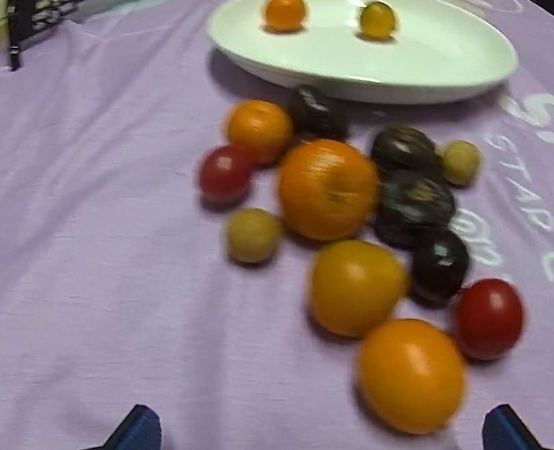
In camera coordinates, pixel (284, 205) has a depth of 17.8 cm.
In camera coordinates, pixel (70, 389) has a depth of 14.4 cm.
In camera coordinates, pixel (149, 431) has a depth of 10.3 cm.
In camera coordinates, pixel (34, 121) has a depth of 29.9 cm.
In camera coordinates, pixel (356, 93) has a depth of 24.1 cm.
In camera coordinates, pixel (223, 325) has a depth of 16.2 cm.
